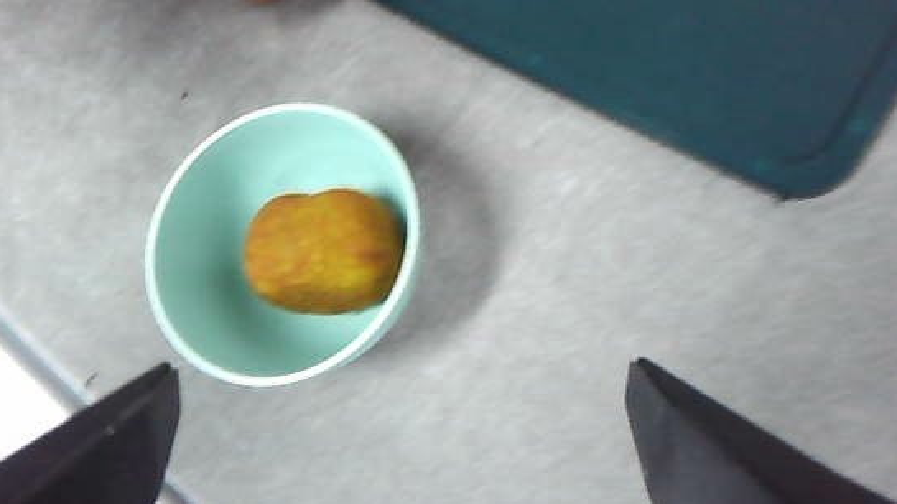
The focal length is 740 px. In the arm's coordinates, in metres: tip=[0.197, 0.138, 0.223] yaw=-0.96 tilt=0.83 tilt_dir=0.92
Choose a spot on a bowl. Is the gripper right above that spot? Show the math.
Bowl: at (278, 150)
Where the gripper would land: (555, 471)
Error right in the image ≈ -0.110 m
Error up in the image ≈ 0.136 m
Image right, in the arm's axes = (cos(yaw), sin(yaw)) = (cos(-0.96), sin(-0.96)) = (0.574, -0.819)
Image up, in the arm's axes = (-sin(yaw), cos(yaw)) = (0.819, 0.574)
Move = error right * image right + error up * image up = -0.110 * (0.574, -0.819) + 0.136 * (0.819, 0.574) = (0.048, 0.168) m
Goal = tip + move = (0.197, 0.138) + (0.048, 0.168) = (0.245, 0.306) m
Length of the move = sqrt(0.048^2 + 0.168^2) = 0.175 m
Lined up (within 0.02 m)? 0.175 >= 0.02, so no
